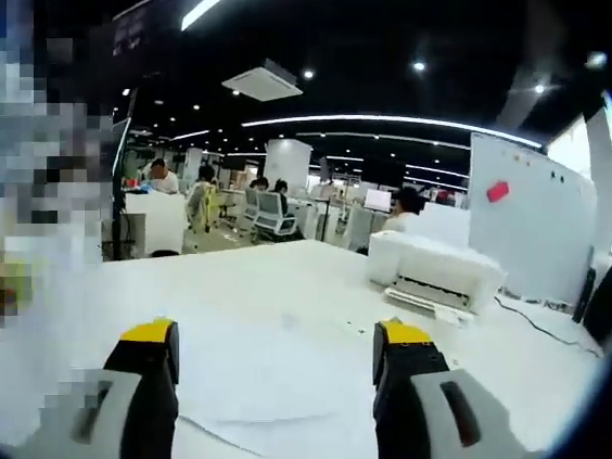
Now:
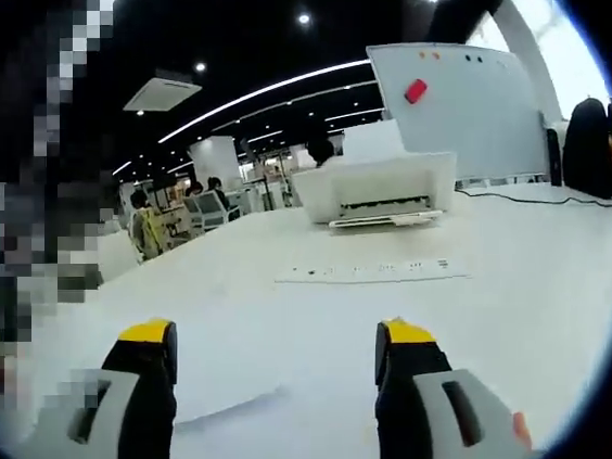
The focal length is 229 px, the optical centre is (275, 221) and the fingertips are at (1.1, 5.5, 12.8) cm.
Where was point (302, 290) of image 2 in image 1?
[348, 343]
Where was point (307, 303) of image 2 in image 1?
[350, 359]
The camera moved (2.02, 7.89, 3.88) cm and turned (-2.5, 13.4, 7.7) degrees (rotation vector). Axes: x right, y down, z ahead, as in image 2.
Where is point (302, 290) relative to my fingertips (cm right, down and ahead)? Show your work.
Match in image 1: (348, 343)
Lens distortion: too large to triangulate
Depth by eye ≈ 35.6 cm
Right of the camera ≈ 4.3 cm
Down from the camera ≈ 11.1 cm
From the fingertips = (right, down, depth) - fingertips = (4.3, 11.1, 35.6) - (1.1, 5.5, 12.8) = (3.2, 5.6, 22.8) cm
Would closing now pinch that exact spot? no
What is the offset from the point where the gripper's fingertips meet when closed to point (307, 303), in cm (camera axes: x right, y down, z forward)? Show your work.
Match in image 1: (350, 359)
Lens distortion: too large to triangulate
Depth by eye ≈ 32.2 cm
Right of the camera ≈ 4.8 cm
Down from the camera ≈ 12.1 cm
From the fingertips = (right, down, depth) - fingertips = (4.8, 12.1, 32.2) - (1.1, 5.5, 12.8) = (3.7, 6.6, 19.4) cm
Would closing now pinch that exact spot? no
